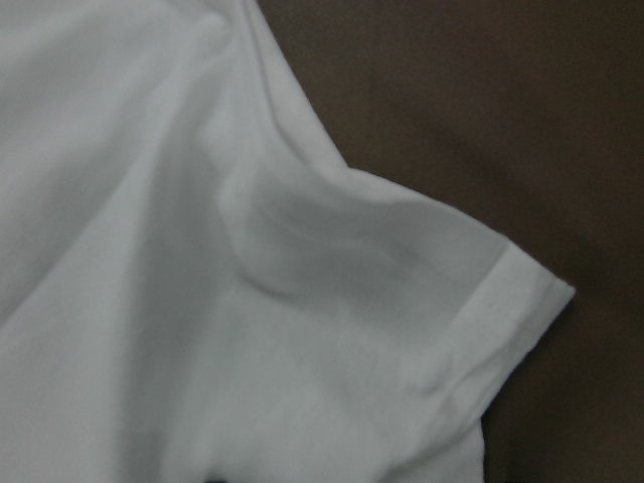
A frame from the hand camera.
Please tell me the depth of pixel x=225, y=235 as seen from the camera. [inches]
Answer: Roughly 5.7 inches.
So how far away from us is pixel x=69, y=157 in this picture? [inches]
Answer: Close to 5.7 inches.
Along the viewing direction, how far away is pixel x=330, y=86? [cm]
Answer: Its depth is about 14.7 centimetres.
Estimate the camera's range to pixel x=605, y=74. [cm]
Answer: Approximately 13.9 centimetres.
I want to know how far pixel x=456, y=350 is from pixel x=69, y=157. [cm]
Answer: Around 13.2 centimetres, point to point.
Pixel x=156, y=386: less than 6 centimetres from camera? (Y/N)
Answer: N
